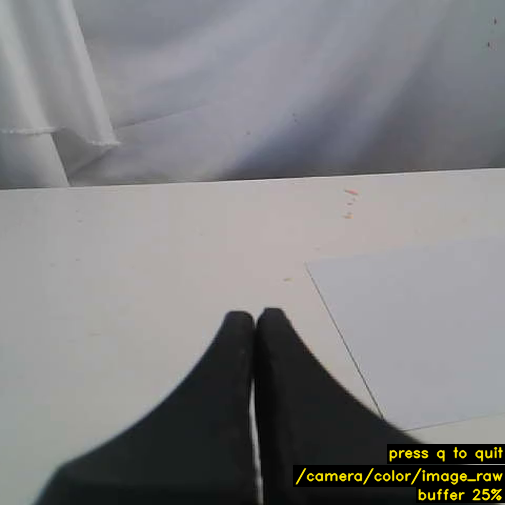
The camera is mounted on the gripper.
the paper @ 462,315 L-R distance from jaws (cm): 17.6 right
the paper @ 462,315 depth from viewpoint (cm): 43.7
